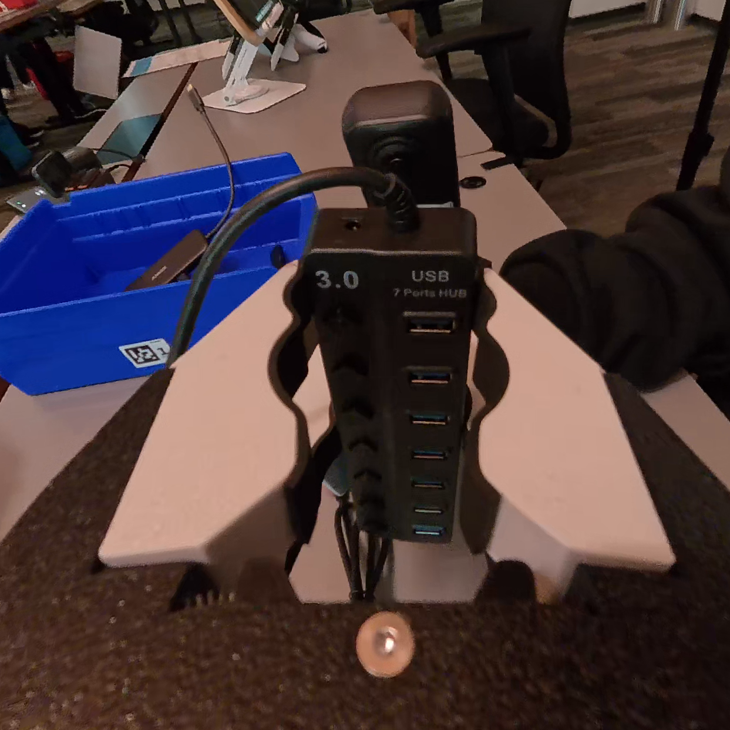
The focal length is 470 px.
distance camera point column 347, row 478
Answer in cm.
19.2 cm
Which of point column 73, row 61 and point column 517, row 80 is the camera farther from?
point column 73, row 61
Depth estimate for point column 357, row 405, please. Answer in cm.
15.7 cm
How far from the camera would you say point column 595, row 425 is (cm)?
8.1 cm
Which object, point column 408, row 405 or point column 535, row 504, has more distance to the camera?
point column 408, row 405
Give me the direct distance from point column 347, row 478 to point column 73, row 61. Answer in cm.
483.3 cm
How far is point column 535, row 504 from point column 517, row 80 (cm)?
143.2 cm
